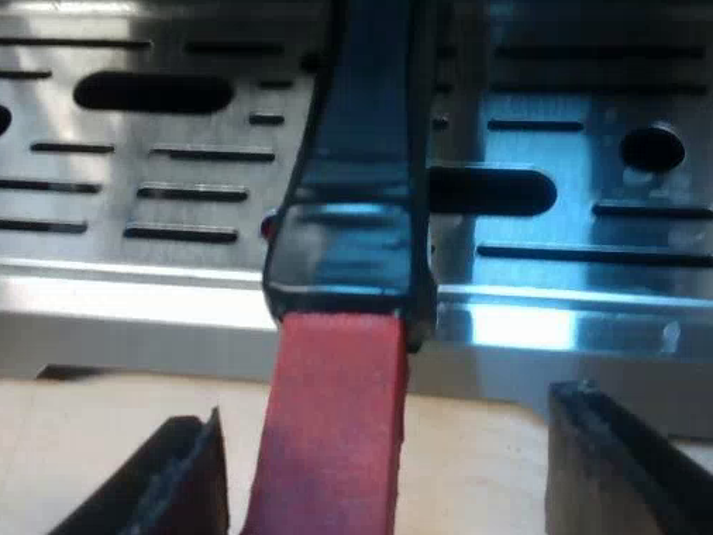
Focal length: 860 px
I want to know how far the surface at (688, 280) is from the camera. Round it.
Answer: 24cm
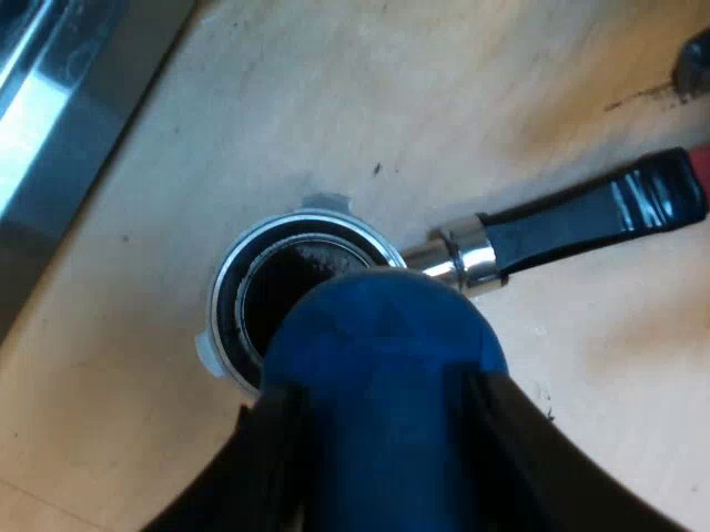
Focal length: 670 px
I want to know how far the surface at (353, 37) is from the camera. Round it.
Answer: 24cm
